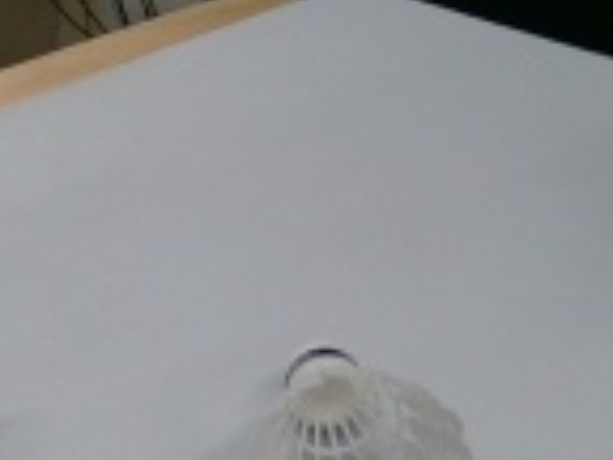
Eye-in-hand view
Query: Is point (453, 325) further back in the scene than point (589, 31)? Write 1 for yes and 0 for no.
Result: 0
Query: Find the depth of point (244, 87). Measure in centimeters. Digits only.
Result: 54.0
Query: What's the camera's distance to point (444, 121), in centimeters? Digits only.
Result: 49.9
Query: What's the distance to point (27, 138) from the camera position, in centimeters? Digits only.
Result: 48.8
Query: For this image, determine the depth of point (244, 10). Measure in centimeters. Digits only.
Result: 70.2
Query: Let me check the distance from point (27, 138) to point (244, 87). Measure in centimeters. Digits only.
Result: 12.9
